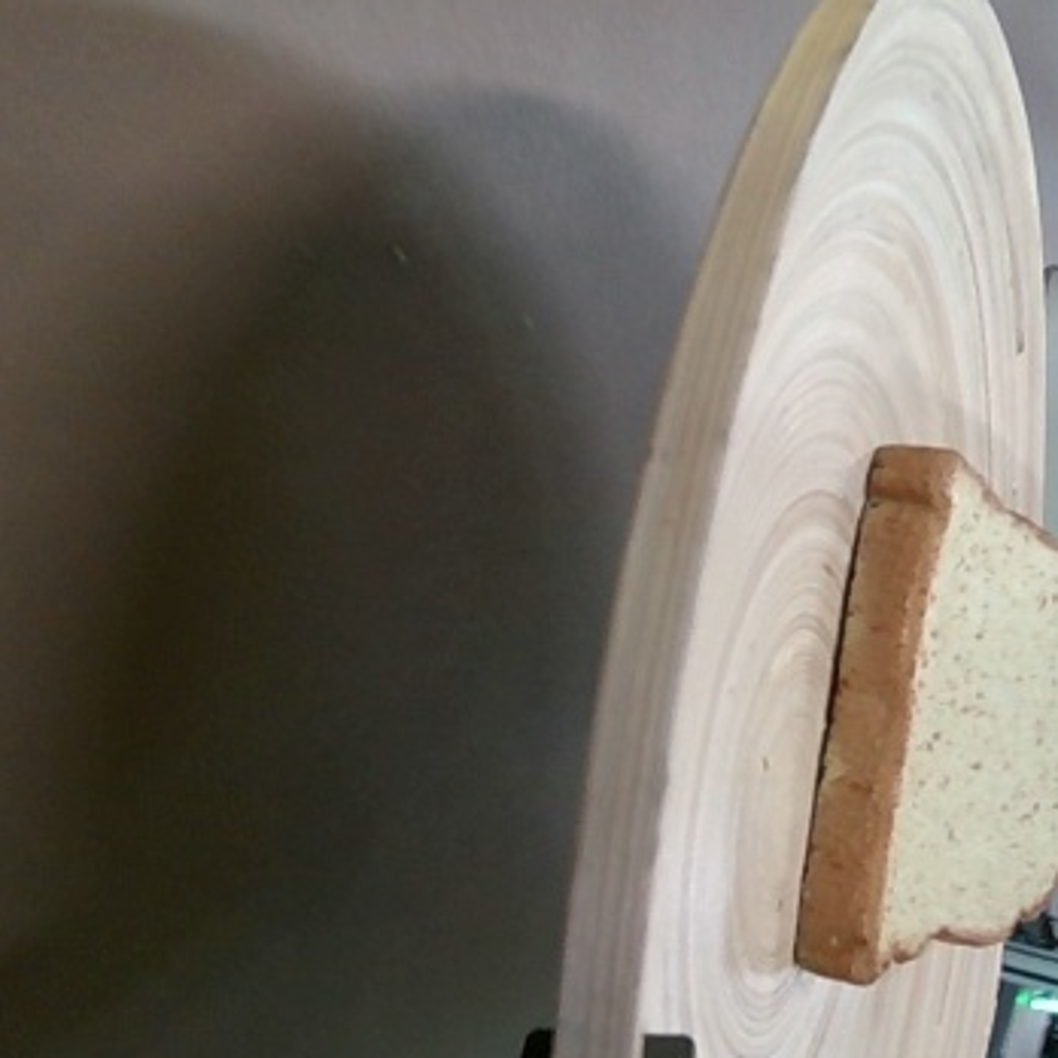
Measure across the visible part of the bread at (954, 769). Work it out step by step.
True size ≈ 10.3 cm
Edge pixels: (928, 939), (997, 504)
Apparent size = sqrt((997 - 928)^2 + (939 - 504)^2) = 440 px
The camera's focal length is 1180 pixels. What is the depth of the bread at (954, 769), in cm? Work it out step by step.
Distance from the camera = focal length * true size / apparent size = 1180 * 10.3 / 440 = 27.6 cm
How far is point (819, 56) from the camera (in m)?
0.144
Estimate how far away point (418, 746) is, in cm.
25.1
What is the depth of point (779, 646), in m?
0.216
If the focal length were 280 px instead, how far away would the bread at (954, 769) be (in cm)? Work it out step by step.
Distance from the camera = focal length * true size / apparent size = 280 * 10.3 / 440 = 6.6 cm
